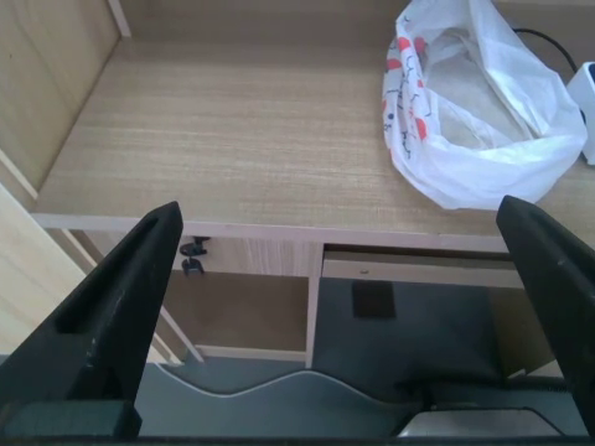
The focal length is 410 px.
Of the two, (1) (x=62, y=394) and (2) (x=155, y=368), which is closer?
(1) (x=62, y=394)

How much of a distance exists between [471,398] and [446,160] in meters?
0.805

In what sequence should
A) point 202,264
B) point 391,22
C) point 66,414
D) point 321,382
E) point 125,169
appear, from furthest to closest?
point 321,382 > point 391,22 > point 202,264 > point 125,169 > point 66,414

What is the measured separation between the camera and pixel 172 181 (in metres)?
0.440

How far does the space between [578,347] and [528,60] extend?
0.516 meters

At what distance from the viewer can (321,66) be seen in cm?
55.8

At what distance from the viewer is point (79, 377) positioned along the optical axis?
7.1cm

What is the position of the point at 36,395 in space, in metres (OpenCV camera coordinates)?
(-0.044, 0.029, 0.067)

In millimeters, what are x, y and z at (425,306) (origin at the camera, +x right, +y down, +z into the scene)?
(344, 225, 1087)

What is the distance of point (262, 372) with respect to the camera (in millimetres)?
992

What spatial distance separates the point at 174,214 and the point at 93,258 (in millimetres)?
469

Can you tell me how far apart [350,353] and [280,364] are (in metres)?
0.175

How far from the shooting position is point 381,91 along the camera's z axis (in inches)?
20.87

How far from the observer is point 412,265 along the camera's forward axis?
1.618ft

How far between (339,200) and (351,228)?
0.121 ft

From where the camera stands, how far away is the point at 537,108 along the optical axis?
486mm

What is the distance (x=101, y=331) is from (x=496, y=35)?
57.3 centimetres

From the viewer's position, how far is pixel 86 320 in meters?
0.087

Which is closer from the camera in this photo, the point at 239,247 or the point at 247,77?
the point at 239,247

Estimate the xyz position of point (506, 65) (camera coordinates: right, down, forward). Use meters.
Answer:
(0.260, -0.197, 0.505)

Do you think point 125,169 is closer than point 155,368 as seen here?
Yes

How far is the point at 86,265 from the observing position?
1.764ft

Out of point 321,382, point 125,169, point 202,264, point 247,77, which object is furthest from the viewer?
point 321,382
